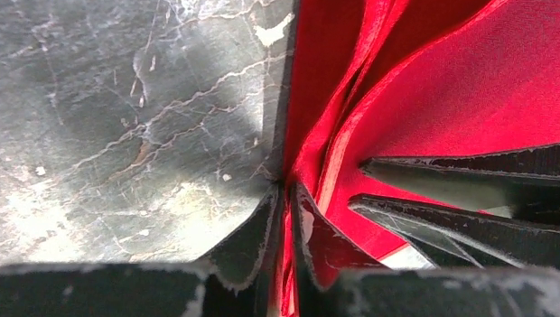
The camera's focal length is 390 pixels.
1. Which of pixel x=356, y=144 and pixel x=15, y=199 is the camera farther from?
pixel x=356, y=144
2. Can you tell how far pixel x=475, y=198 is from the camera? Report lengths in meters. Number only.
0.153
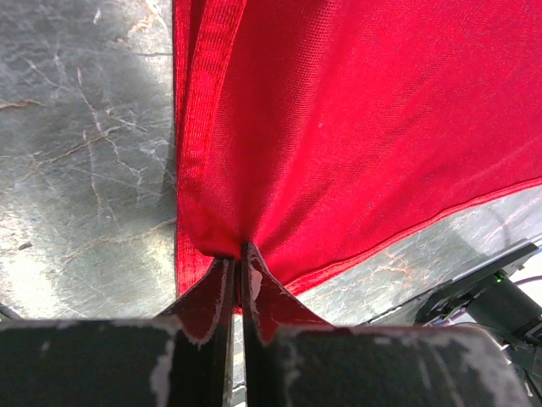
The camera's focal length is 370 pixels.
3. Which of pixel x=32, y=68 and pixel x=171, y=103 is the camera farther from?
pixel x=171, y=103
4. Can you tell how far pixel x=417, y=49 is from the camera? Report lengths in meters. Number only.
0.129
